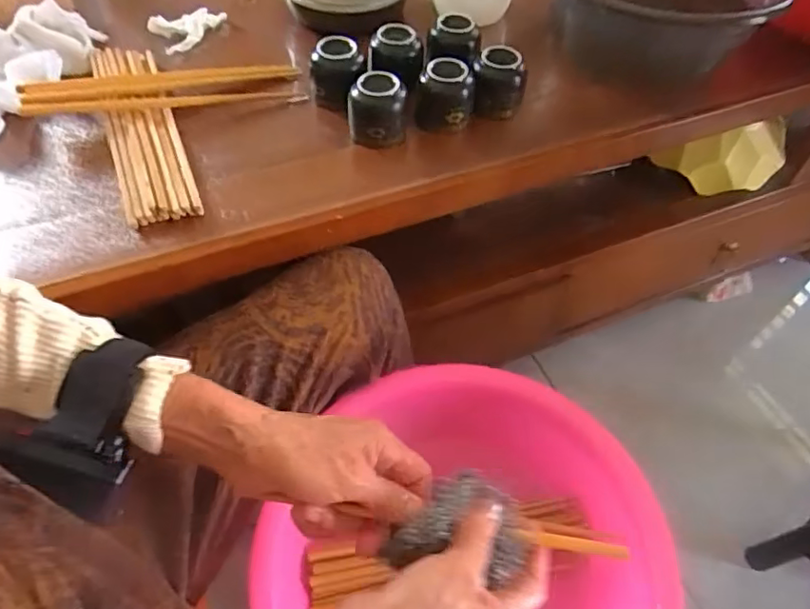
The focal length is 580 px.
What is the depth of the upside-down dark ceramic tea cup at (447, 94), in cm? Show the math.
Edges: (444, 57), (444, 131)
Actual size ~ 6.7 cm
Size in the image = 131 - 57 = 74 px
Depth = focal length * actual size / size in the image = 580 * 6.7 / 74 = 52.5 cm
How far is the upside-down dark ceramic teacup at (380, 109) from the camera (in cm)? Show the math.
Edges: (377, 70), (377, 148)
Actual size ~ 6.9 cm
Size in the image = 148 - 70 = 78 px
Depth = focal length * actual size / size in the image = 580 * 6.9 / 78 = 51.3 cm
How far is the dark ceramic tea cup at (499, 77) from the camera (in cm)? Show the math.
Edges: (500, 44), (499, 119)
Actual size ~ 7.0 cm
Size in the image = sqrt((500 - 499)**2 + (119 - 44)**2) = 75 px
Depth = focal length * actual size / size in the image = 580 * 7.0 / 75 = 54.1 cm
